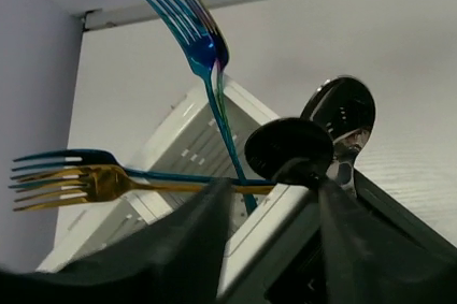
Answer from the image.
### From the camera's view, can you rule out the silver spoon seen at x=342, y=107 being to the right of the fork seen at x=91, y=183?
No

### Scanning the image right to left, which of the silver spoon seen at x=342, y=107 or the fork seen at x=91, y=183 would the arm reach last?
The fork

